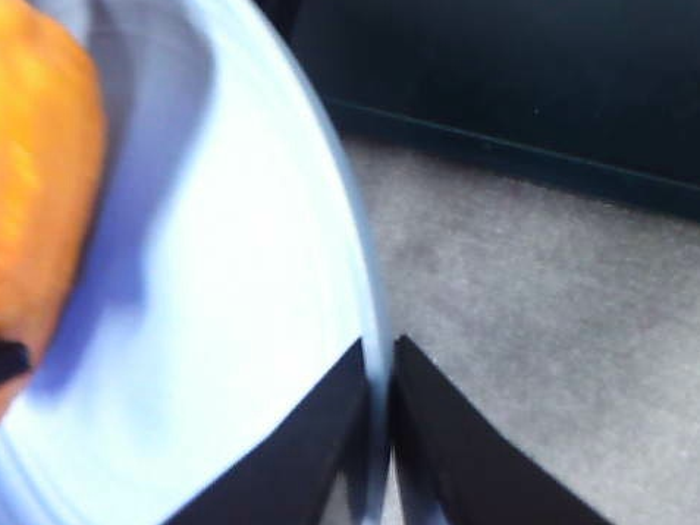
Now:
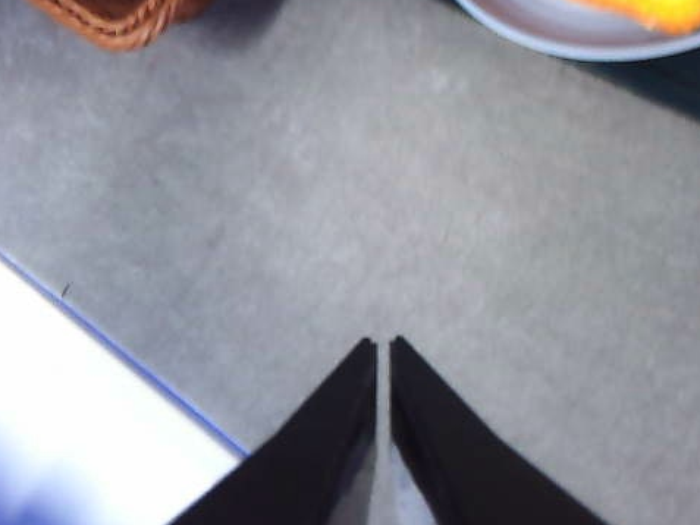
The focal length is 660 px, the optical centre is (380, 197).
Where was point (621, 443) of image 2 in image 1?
out of view
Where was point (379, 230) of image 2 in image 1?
hidden
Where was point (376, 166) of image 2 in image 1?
hidden
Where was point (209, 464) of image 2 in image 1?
out of view
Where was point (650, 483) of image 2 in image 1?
out of view
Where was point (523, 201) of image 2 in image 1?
[505, 380]
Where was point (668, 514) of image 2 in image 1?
out of view
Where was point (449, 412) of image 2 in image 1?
on the gripper
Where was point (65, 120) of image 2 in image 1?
hidden
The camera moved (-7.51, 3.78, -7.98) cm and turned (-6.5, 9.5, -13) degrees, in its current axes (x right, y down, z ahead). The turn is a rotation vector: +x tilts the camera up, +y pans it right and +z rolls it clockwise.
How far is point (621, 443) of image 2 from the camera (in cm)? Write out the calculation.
Same point in image 1: out of view, so can't triangulate
Depth ≈ 28.7 cm
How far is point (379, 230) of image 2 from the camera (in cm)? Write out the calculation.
Same point in image 1: hidden, so can't triangulate
Depth ≈ 33.3 cm
